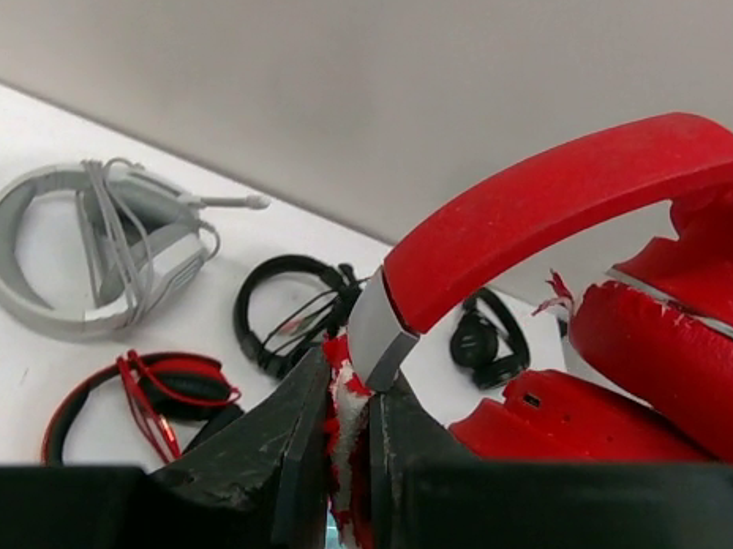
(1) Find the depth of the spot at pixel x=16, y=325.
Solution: 579 mm
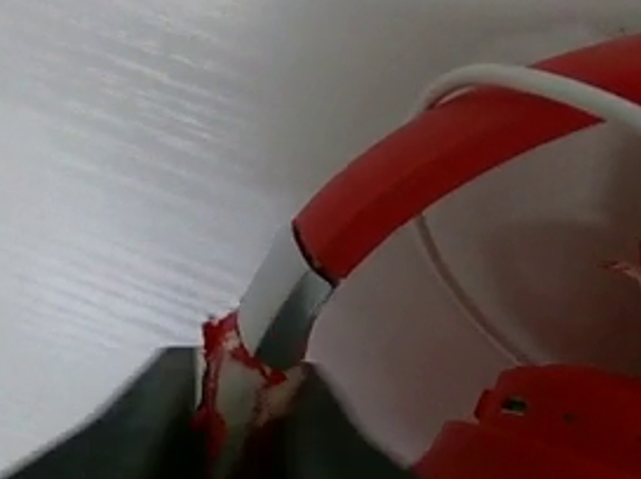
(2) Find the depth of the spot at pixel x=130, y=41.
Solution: 171 mm
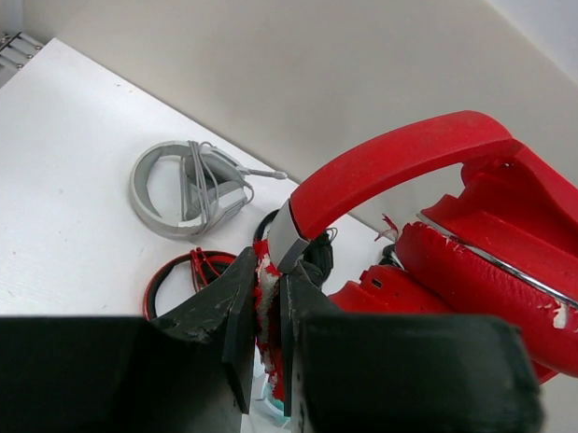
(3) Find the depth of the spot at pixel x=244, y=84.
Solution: 687 mm
